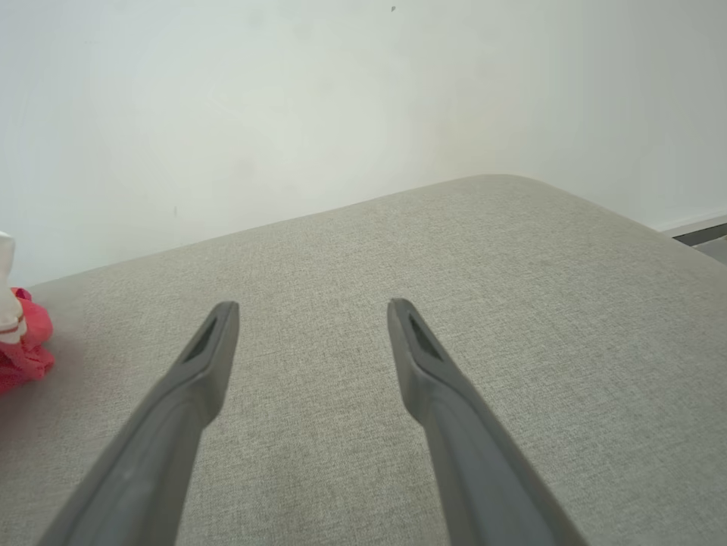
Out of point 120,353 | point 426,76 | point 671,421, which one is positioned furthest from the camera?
point 426,76

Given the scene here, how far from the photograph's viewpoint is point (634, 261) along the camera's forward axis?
11.49 inches

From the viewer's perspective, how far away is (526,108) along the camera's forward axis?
0.637 m

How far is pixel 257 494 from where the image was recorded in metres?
0.163

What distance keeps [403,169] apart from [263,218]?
24.5cm

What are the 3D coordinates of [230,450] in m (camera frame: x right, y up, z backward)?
(-0.070, -0.093, -0.182)

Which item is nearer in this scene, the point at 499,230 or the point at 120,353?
the point at 120,353

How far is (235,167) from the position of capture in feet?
1.869

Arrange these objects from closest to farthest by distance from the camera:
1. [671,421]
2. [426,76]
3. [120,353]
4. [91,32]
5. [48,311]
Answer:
[671,421]
[120,353]
[48,311]
[91,32]
[426,76]

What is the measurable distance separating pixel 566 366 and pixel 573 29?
1.984 feet

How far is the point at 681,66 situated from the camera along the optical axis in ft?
2.183

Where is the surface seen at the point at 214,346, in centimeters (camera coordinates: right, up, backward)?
(-3.7, -1.8, -8.7)

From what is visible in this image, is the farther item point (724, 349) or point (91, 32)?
point (91, 32)

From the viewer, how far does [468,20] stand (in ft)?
1.843

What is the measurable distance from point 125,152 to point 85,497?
600 mm

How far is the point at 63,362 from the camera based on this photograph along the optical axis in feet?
0.820

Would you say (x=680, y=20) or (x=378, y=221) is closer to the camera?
(x=378, y=221)

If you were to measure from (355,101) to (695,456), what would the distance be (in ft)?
1.809

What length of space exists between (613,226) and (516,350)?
0.200m

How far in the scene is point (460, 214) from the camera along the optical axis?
0.393m

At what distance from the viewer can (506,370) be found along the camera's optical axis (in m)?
0.212

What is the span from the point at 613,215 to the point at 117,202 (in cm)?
64.4

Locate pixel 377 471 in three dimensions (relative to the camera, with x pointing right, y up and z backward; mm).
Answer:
(7, -94, -170)
